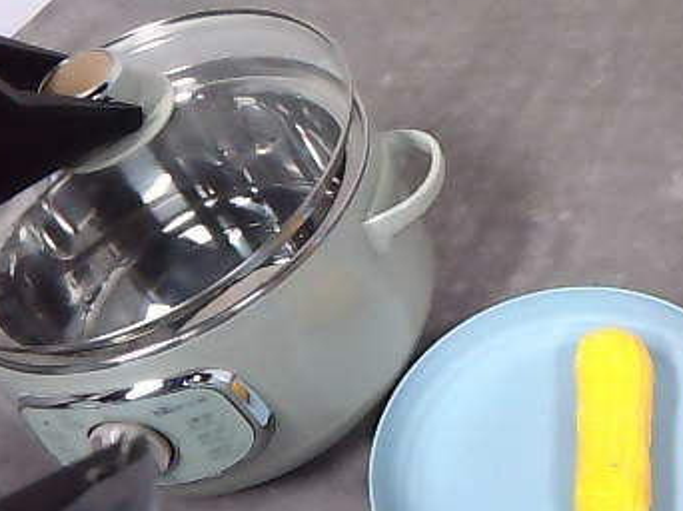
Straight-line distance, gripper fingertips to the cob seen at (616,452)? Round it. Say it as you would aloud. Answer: twelve inches
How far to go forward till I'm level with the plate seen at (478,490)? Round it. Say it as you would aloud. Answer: eleven inches
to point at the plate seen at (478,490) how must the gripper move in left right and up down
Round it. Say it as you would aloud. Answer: zero inches to the right, then seven inches down
